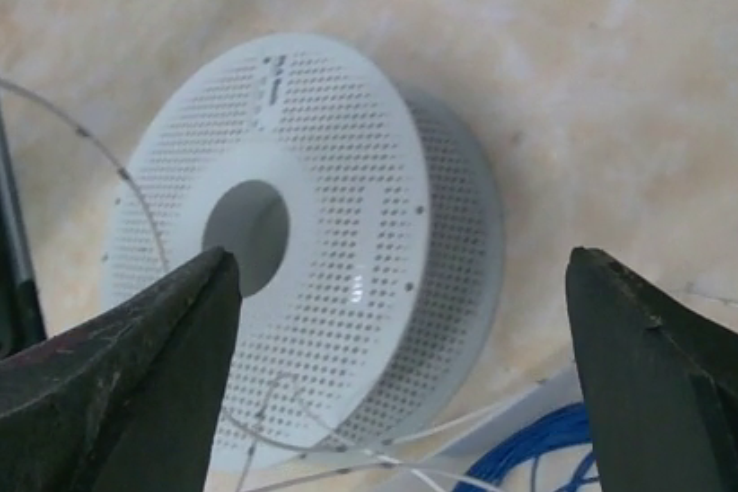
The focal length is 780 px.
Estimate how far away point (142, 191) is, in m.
0.397
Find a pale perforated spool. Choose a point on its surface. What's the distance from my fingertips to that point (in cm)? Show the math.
Where the fingertips would meet: pixel (407, 263), depth ≈ 14.9 cm
Pale perforated spool: pixel (367, 320), depth ≈ 30.5 cm
Forward = object depth - fingertip depth = 30.5 - 14.9 = 15.6 cm
Right of the fingertips ≈ -2.0 cm
Down from the fingertips ≈ 4.4 cm
Distance = √(forward² + right² + down²) = √(15.6² + (-2.0)² + 4.4²) = 16.3 cm
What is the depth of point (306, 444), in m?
0.304
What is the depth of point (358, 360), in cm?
30.2
